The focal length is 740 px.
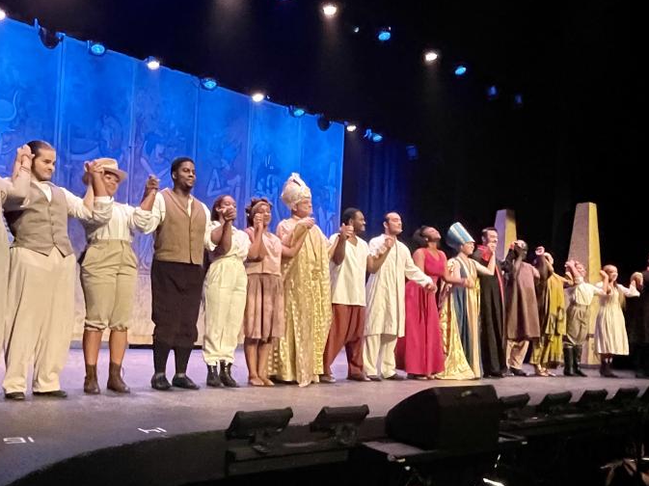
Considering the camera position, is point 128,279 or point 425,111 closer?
point 128,279

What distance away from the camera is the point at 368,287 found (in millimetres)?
7156

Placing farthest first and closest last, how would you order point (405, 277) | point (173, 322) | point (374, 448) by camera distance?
point (405, 277)
point (173, 322)
point (374, 448)

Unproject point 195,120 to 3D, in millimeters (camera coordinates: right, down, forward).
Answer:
(-1620, -1497, 9371)

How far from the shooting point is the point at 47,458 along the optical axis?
258cm

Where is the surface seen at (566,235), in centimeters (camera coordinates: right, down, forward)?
(397, -7, 1263)

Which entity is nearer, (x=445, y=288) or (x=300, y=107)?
(x=445, y=288)

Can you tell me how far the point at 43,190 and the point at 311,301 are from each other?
2.64 m

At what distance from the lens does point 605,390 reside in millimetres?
6814

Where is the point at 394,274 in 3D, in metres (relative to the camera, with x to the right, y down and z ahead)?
(0.66, 0.31, 7.11)

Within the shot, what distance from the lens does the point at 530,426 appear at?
17.3 ft

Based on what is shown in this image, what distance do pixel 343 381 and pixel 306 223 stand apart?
63.9 inches

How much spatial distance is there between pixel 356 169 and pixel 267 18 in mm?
3251

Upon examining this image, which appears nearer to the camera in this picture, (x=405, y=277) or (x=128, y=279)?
(x=128, y=279)

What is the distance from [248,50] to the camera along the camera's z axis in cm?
842

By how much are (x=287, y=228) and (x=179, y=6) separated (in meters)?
2.96

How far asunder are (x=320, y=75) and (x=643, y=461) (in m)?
5.55

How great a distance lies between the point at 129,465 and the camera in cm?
306

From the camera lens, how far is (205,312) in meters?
5.52

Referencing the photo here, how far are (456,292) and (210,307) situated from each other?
10.7 ft

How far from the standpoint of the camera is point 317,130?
10.8 meters

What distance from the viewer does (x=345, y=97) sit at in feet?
31.6

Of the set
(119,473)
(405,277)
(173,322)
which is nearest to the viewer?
(119,473)
